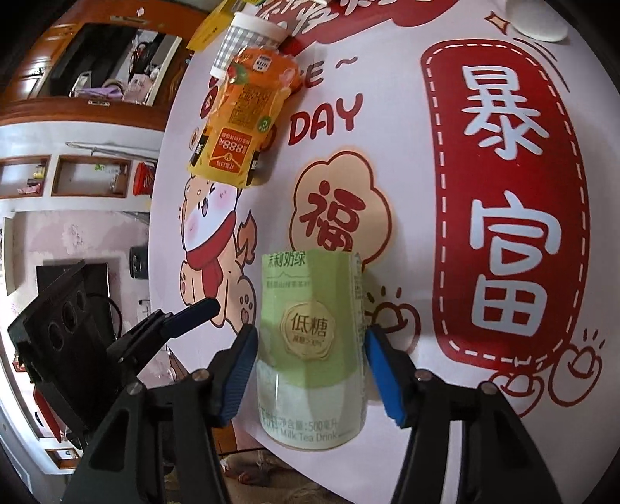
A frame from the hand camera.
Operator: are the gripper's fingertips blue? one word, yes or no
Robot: Yes
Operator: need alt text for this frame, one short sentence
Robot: A robot gripper with its fingers on either side of a green and white milk tea container on a decorated tabletop.
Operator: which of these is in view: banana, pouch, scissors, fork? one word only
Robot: Pouch
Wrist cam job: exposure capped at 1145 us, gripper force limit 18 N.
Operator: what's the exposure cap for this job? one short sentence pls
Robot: The exposure is capped at 1145 us.
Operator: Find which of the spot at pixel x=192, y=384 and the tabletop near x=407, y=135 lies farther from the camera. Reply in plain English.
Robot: The tabletop near x=407, y=135, it's more distant.
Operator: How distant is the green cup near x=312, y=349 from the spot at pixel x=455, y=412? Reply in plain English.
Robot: Around 66 mm, point to point.
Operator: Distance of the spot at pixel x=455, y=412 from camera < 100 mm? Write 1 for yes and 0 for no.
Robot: 1
